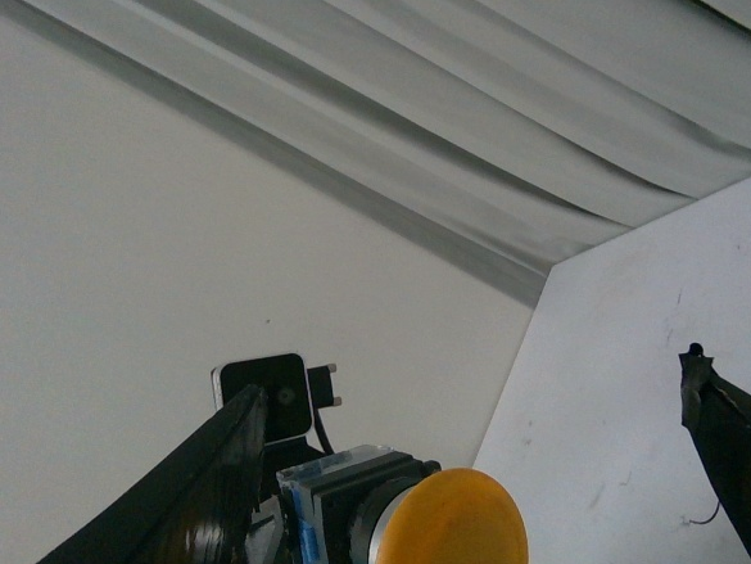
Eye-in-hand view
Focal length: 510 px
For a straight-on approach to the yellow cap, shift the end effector 0.1 centimeters right and 2.3 centimeters down.
